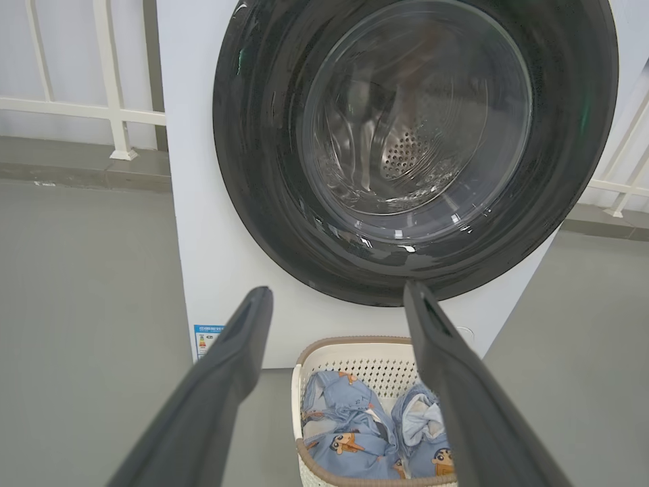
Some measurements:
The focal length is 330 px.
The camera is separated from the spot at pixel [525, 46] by 0.348 meters.
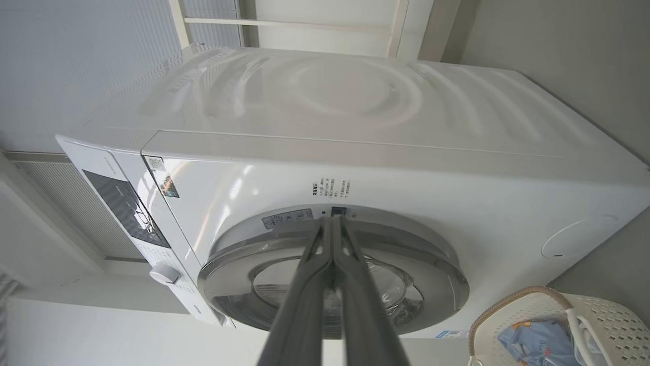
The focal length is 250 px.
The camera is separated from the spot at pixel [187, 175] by 0.287 meters.
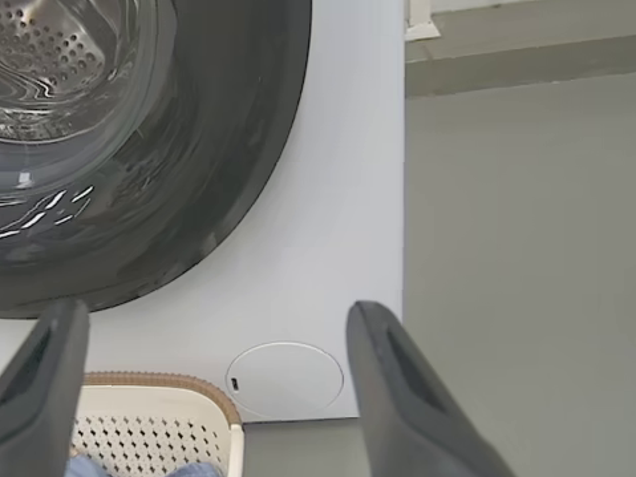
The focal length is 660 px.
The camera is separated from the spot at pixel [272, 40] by 0.370 meters.
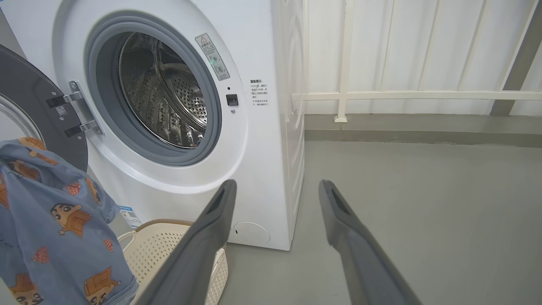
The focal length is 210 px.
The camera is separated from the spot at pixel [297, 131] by 0.626 meters.
